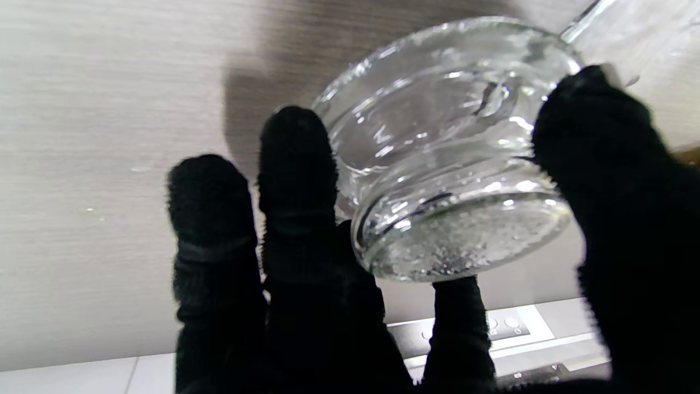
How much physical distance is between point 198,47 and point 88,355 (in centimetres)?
42.8

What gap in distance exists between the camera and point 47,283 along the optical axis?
164 millimetres

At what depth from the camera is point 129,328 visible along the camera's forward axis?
262 mm

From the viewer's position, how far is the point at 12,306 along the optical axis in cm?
18.4

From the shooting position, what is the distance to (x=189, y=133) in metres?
0.093

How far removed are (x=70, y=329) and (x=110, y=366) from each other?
0.184m

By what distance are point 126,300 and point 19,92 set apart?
0.180 meters

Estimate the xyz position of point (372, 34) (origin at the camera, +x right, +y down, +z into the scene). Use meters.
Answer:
(0.004, -0.040, 0.075)

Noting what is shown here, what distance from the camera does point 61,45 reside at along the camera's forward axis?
0.217 ft

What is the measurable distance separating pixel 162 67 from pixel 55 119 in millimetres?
37

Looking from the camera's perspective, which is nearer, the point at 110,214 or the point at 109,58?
the point at 109,58

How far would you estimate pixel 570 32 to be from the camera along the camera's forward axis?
83 millimetres

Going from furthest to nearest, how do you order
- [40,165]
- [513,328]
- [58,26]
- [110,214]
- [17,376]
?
[513,328] → [17,376] → [110,214] → [40,165] → [58,26]

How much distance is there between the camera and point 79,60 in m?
0.070

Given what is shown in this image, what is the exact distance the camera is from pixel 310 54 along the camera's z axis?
7.7 cm

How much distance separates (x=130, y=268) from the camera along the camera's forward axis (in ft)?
0.541

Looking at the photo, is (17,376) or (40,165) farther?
(17,376)

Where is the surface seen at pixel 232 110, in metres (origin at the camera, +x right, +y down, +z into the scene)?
(-0.037, -0.025, 0.088)

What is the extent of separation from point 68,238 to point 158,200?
0.054m

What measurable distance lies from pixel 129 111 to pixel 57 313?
0.717 feet

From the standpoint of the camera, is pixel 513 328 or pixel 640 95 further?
pixel 513 328

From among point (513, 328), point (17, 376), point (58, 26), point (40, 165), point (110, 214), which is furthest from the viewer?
point (513, 328)

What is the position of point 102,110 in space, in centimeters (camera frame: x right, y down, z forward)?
(-7.0, -2.3, 8.1)
